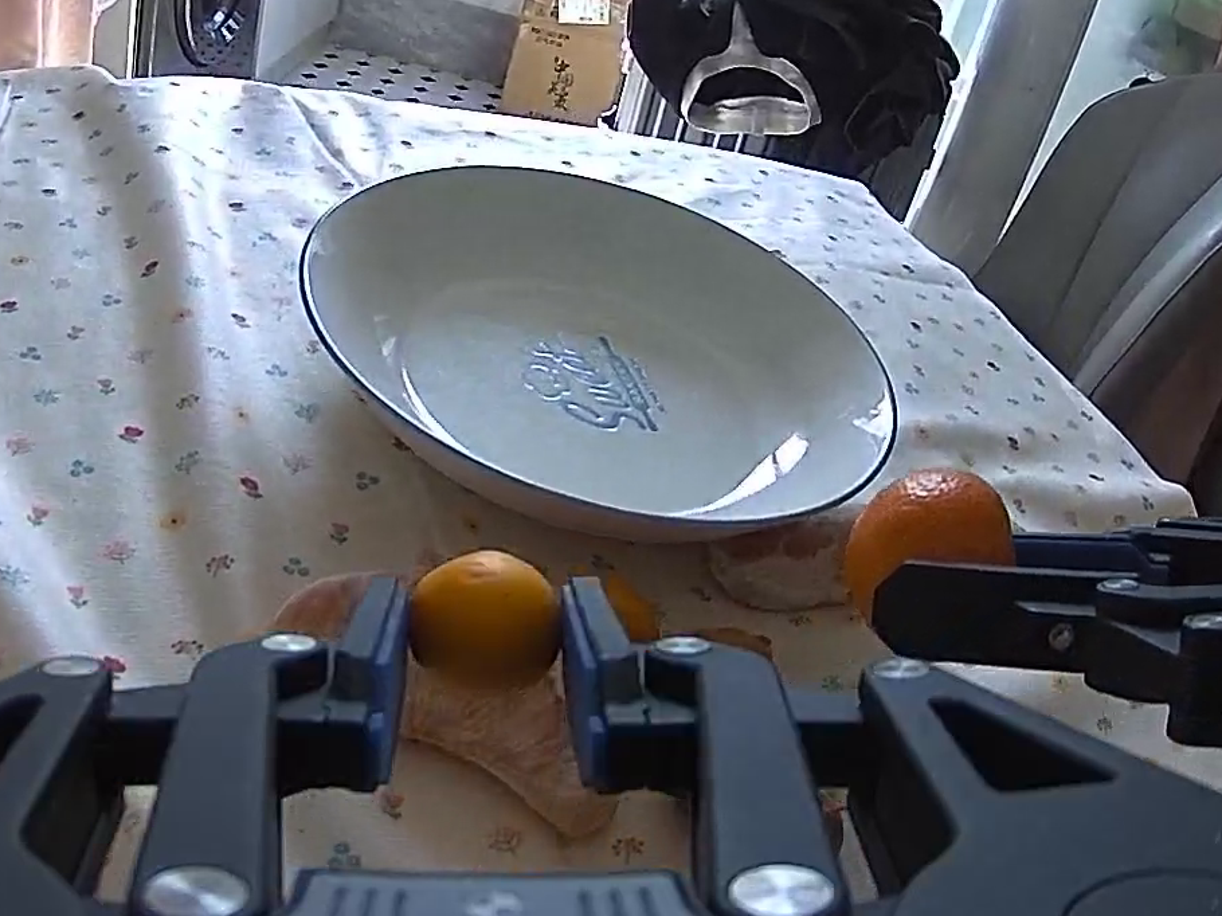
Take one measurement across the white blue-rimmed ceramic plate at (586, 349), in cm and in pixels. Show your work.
True span: about 19.8 cm
Edge pixels: (303, 249), (881, 463)
Span in pixels = sqrt((881 - 303)^2 + (463 - 249)^2) = 616 px
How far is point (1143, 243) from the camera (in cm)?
101.2
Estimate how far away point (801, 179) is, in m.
0.603
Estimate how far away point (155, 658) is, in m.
0.225
